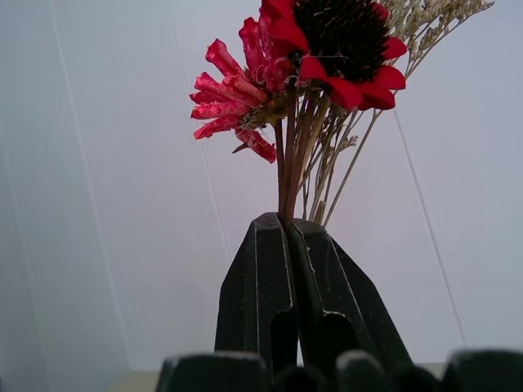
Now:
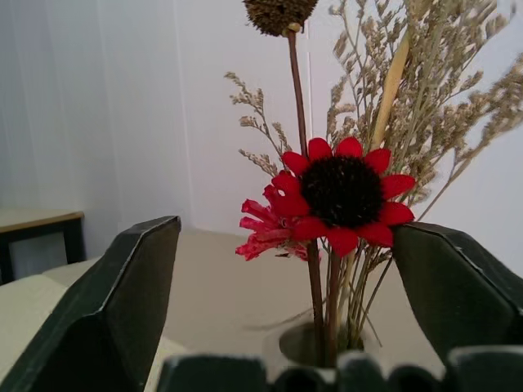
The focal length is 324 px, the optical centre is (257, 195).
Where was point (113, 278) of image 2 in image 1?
on the gripper
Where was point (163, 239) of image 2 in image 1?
on the gripper
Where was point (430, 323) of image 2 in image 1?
on the gripper
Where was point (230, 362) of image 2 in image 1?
on the gripper
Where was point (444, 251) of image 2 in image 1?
on the gripper
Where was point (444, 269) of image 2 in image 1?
on the gripper
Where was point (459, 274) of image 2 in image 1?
on the gripper
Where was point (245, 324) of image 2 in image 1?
out of view
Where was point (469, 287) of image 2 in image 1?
on the gripper
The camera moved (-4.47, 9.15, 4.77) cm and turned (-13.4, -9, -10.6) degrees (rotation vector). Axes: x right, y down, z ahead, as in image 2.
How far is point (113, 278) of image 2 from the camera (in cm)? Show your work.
Same point in image 1: it moves with the camera, so can't triangulate
Depth: about 6.3 cm
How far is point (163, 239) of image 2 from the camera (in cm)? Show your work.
Same point in image 1: it moves with the camera, so can't triangulate
Depth: about 8.6 cm
